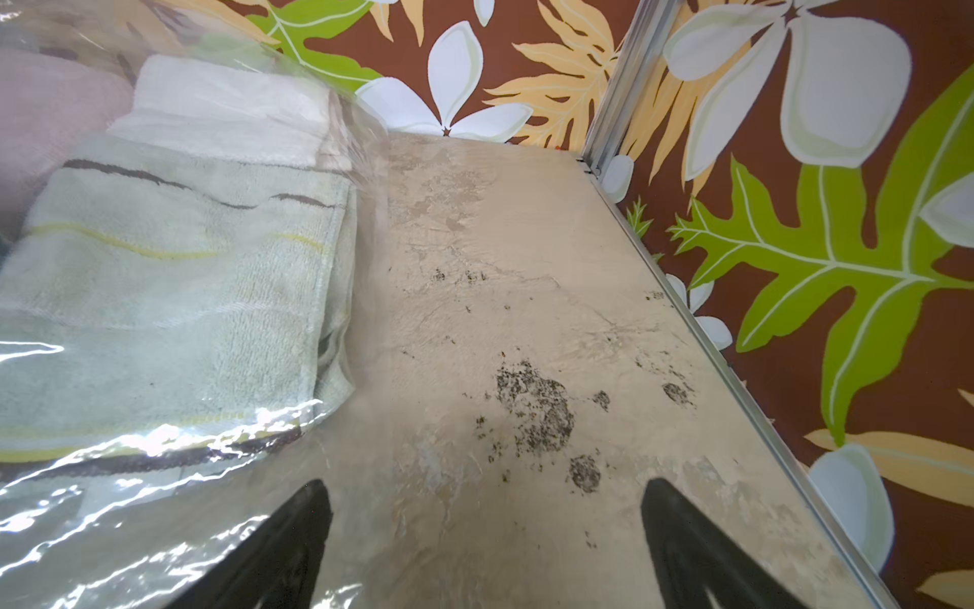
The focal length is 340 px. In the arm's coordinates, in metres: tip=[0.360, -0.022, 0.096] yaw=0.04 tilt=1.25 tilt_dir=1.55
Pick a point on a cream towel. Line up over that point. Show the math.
Cream towel: pixel (174, 284)
Spot straight below the gripper: (451, 563)
Gap right in the picture ~ -0.158 m
Gap up in the picture ~ 0.100 m
Picture right, in the arm's axes = (cos(yaw), sin(yaw)) = (cos(0.04), sin(0.04)) = (0.999, 0.040)
Picture up, in the arm's axes = (-sin(yaw), cos(yaw)) = (-0.040, 0.999)
Move = gap right * picture right + gap up * picture up = -0.158 * (0.999, 0.040) + 0.100 * (-0.040, 0.999) = (-0.162, 0.094) m
Goal = tip + move = (0.360, -0.022) + (-0.162, 0.094) = (0.198, 0.072) m
Distance to move = sqrt((-0.162)**2 + 0.094**2) = 0.187 m
Lined up before the move (within 0.02 m)? 0.187 >= 0.02, so no
